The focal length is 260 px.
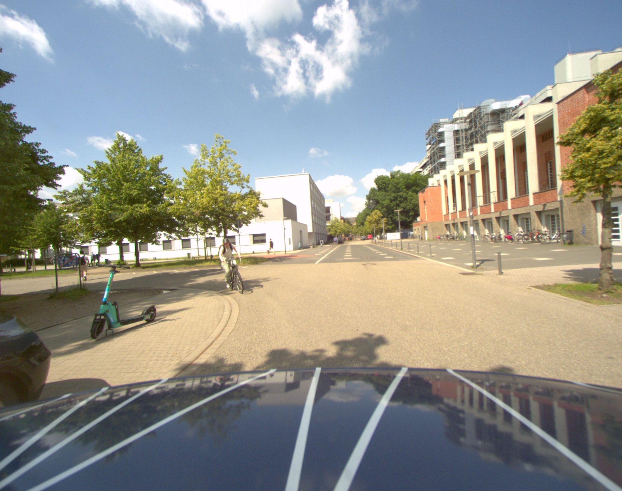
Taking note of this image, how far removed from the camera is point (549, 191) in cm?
1901

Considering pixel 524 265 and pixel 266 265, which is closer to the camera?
pixel 524 265

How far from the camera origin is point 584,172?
5.46 meters

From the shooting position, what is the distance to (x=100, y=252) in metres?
33.9

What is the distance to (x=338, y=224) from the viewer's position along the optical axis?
54.7 meters

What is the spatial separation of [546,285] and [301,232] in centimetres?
3964

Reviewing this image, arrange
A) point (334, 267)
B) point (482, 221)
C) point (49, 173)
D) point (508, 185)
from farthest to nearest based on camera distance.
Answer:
point (482, 221) → point (508, 185) → point (334, 267) → point (49, 173)

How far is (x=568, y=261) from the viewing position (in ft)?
32.0

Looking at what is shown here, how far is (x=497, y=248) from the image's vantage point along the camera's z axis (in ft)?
57.8

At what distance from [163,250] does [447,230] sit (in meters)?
45.2

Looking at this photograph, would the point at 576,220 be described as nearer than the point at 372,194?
Yes

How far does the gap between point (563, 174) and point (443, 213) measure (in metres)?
39.3

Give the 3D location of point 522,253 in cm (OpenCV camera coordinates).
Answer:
(1124, 46, 1320)

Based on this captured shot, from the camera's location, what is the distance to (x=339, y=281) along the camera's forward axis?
9.23 m

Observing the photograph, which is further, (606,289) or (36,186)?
(36,186)

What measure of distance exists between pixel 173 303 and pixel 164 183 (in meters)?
13.2

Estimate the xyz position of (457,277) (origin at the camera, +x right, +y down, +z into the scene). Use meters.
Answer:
(5.07, 1.13, 8.69)

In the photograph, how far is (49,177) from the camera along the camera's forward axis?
9.16m

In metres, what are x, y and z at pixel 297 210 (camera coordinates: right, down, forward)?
(-2.49, -6.69, 49.18)

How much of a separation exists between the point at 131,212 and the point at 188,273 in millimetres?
6011

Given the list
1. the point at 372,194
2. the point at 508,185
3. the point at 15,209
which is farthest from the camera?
the point at 372,194

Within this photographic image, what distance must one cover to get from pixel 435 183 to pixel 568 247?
32612 mm

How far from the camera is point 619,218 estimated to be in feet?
41.2
